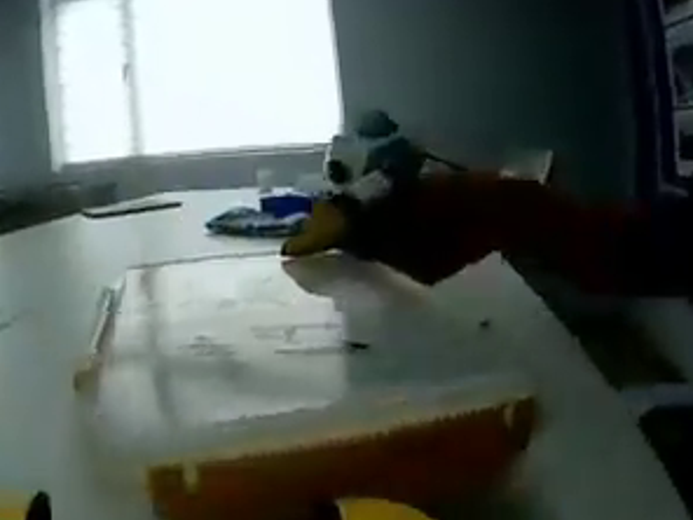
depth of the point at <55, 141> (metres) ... 2.46
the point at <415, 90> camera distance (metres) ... 2.29
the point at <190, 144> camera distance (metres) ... 2.44
